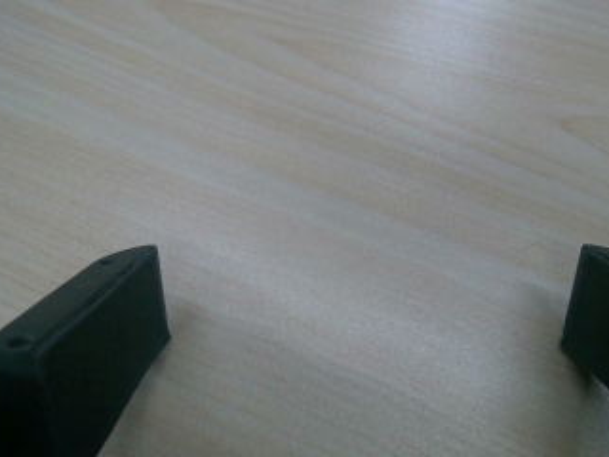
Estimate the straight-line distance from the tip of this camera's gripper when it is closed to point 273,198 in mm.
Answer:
27

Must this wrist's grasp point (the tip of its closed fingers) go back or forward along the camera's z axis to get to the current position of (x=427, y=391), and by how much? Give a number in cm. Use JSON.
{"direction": "back", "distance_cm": 2.2}

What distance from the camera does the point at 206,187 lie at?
118 mm

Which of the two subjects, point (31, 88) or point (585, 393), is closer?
point (585, 393)

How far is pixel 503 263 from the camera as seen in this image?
0.103 metres

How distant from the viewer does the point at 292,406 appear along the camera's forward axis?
90 millimetres

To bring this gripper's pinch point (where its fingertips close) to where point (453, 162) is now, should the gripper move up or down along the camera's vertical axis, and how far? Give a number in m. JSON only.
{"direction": "up", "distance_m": 0.026}

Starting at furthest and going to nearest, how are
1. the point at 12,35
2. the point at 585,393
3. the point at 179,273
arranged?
1. the point at 12,35
2. the point at 179,273
3. the point at 585,393

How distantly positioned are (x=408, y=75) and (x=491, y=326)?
83mm

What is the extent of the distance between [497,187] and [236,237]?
73 millimetres

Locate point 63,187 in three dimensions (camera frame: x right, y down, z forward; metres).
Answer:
(-0.068, -0.012, 0.120)

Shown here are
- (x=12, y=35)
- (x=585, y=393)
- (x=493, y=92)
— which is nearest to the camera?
(x=585, y=393)

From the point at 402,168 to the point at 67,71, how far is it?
11.6 centimetres

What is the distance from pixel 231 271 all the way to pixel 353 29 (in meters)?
0.097

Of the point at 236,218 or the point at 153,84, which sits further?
the point at 153,84

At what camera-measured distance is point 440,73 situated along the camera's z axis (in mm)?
134

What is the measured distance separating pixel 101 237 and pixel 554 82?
0.475ft

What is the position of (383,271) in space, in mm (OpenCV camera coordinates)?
(20, 11, 103)

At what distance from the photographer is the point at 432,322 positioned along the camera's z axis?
9.7cm

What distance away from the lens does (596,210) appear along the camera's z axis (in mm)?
108

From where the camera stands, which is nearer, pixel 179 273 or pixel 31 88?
pixel 179 273

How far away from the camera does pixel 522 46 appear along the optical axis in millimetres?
138

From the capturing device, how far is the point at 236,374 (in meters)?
0.094

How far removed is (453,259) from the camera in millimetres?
104

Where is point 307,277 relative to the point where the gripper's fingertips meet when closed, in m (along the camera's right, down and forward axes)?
(-0.014, 0.005, -0.008)

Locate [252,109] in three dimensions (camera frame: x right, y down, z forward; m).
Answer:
(-0.016, -0.037, 0.130)

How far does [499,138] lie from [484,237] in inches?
1.35
